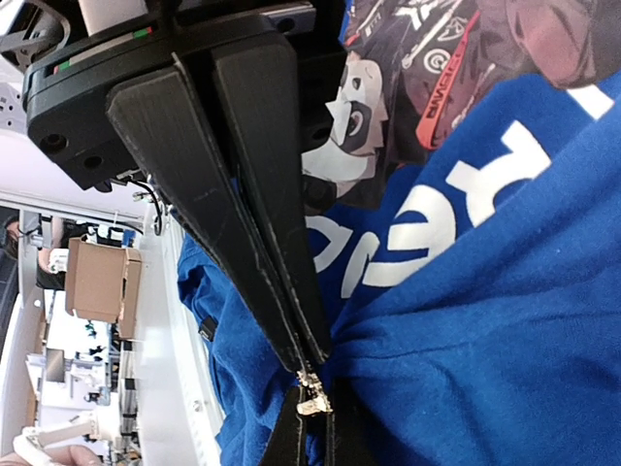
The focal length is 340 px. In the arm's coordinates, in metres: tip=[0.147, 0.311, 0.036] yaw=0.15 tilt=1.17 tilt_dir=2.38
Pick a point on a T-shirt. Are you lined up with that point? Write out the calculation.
T-shirt: at (471, 290)
Going straight down, the gripper lands at: (371, 391)
Offset right in the image ≈ 0.049 m
Offset up in the image ≈ 0.027 m
Image right, in the arm's axes = (cos(yaw), sin(yaw)) = (cos(0.15), sin(0.15)) = (0.989, 0.149)
Image up, in the arm's axes = (-sin(yaw), cos(yaw)) = (-0.149, 0.989)
Move = offset right × image right + offset up × image up = 0.049 × (0.989, 0.149) + 0.027 × (-0.149, 0.989) = (0.044, 0.034) m
Target = tip + move = (0.147, 0.311) + (0.044, 0.034) = (0.191, 0.345) m
Length of the move = √(0.044² + 0.034²) = 0.056 m
Lined up (within 0.02 m)? 0.056 ≥ 0.02, so no
